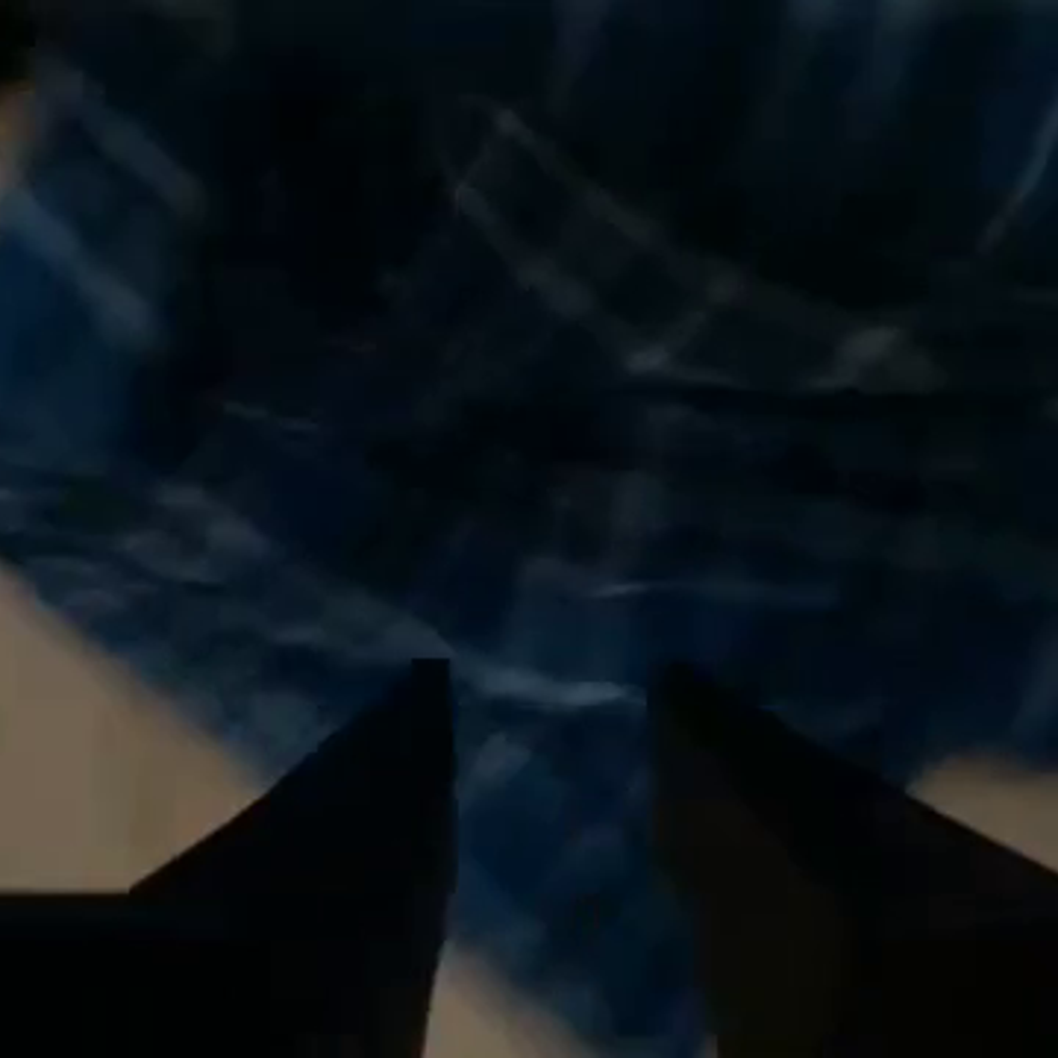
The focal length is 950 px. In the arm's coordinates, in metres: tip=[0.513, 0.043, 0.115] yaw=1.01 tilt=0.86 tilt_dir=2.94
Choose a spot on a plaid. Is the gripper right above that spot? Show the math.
Plaid: at (703, 351)
Where the gripper would land: (701, 818)
Error right in the picture: about 0.014 m
Error up in the picture: about 0.108 m
Picture right, in the arm's axes = (cos(yaw), sin(yaw)) = (cos(1.01), sin(1.01)) = (0.532, 0.847)
Picture up, in the arm's axes = (-sin(yaw), cos(yaw)) = (-0.847, 0.532)
Move = error right * picture right + error up * picture up = 0.014 * (0.532, 0.847) + 0.108 * (-0.847, 0.532) = (-0.084, 0.069) m
New position = tip + move = (0.513, 0.043) + (-0.084, 0.069) = (0.429, 0.112) m
Length of the move = sqrt((-0.084)^2 + 0.069^2) = 0.109 m
Lined up (within 0.02 m)? 0.109 >= 0.02, so no
